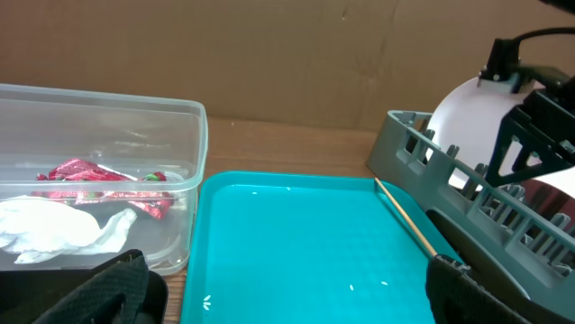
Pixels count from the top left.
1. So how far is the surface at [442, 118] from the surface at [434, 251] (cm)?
About 23.4 centimeters.
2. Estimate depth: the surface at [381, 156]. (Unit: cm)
About 49.9 centimeters.
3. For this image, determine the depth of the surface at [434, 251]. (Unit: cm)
About 34.8 centimeters.
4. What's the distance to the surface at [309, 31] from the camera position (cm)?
About 54.2 centimeters.
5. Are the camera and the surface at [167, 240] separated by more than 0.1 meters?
Yep.
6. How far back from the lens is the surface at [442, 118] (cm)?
About 47.8 centimeters.
